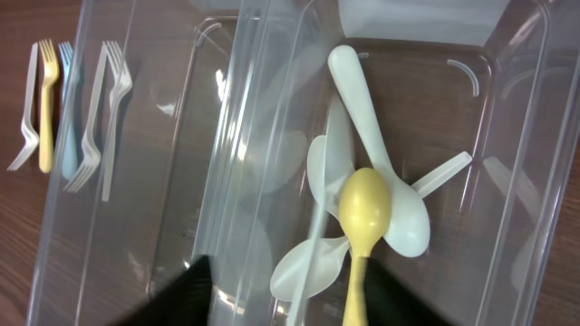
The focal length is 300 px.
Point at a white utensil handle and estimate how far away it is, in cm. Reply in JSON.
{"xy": [345, 67], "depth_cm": 21.7}
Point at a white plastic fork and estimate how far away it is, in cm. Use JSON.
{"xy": [31, 136], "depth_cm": 36.1}
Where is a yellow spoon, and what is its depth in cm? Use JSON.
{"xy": [365, 197], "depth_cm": 18.0}
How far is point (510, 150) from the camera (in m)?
0.187
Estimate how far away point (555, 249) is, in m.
0.177
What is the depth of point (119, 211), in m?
0.306
